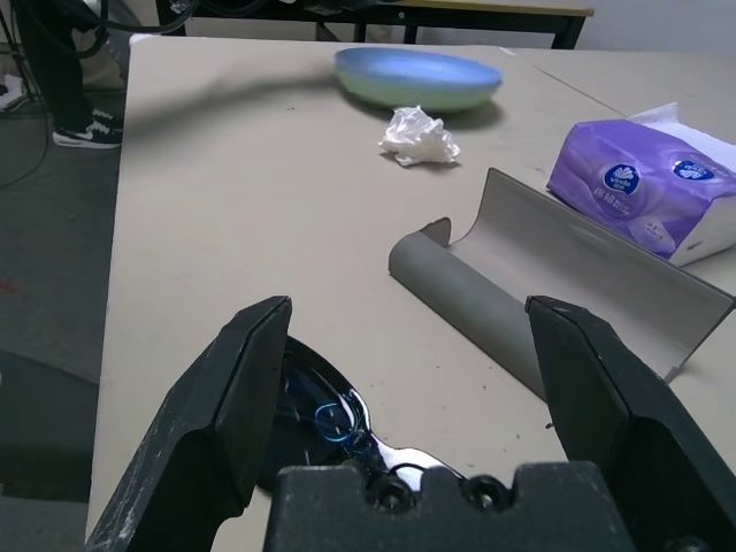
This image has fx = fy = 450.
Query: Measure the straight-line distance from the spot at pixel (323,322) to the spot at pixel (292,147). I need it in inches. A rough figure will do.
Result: The distance is about 8 inches.
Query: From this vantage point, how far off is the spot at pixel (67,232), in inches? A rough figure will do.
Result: 58 inches or so.
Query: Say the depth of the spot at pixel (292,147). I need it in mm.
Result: About 398 millimeters from the camera.
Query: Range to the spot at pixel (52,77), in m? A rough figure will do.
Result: 1.66 meters or so.
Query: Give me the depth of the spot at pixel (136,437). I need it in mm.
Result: 182 millimeters, roughly.
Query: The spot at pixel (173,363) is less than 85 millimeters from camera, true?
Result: No
